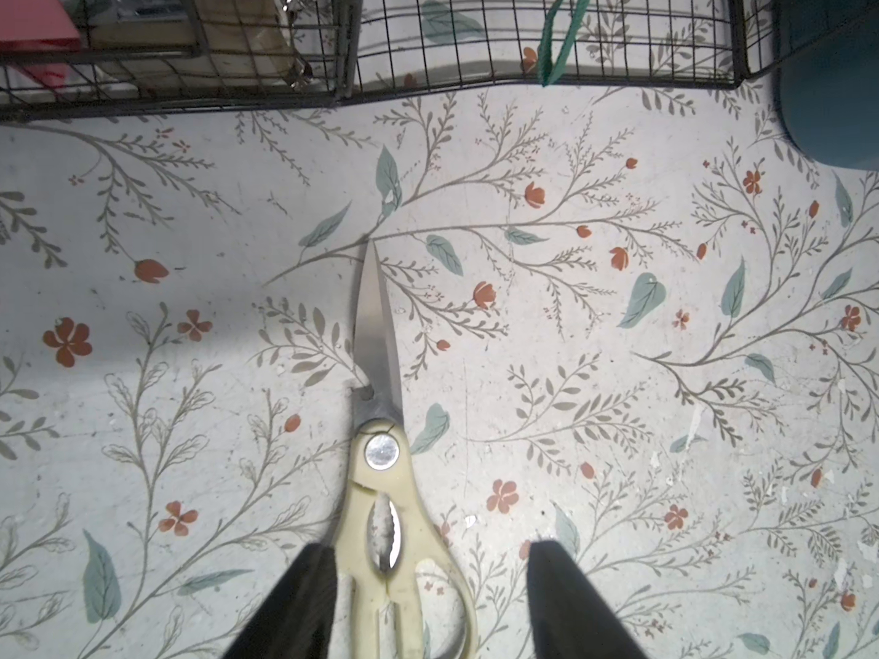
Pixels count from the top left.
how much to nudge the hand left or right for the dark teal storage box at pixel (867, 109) Right: 8.4 inches
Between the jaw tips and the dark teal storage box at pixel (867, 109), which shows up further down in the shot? The jaw tips
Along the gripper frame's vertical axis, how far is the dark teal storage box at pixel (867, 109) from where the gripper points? Up: 3.4 inches
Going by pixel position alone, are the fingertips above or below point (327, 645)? Above
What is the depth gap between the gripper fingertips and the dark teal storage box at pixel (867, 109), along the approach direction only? Roughly 6.3 inches
